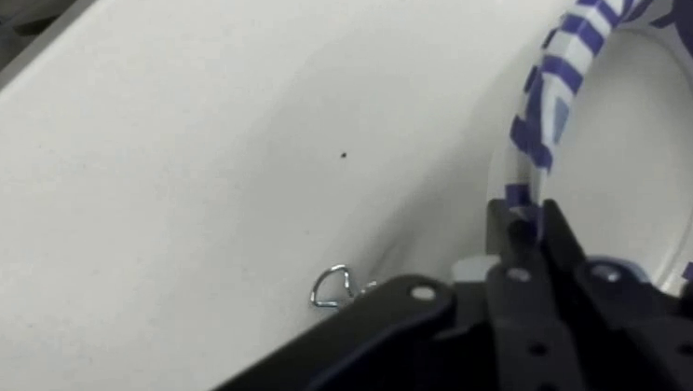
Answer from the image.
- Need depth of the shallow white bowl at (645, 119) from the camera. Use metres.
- It's roughly 0.293 m from the lens.
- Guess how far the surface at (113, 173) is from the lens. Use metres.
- The depth is 0.191 m.
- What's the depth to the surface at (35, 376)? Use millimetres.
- Close to 192 mm.
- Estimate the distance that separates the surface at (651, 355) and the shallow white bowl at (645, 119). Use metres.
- Straight line: 0.225 m.
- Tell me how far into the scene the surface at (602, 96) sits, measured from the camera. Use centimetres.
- Roughly 27.7 cm from the viewpoint.
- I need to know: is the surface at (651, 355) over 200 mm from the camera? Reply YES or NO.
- NO.
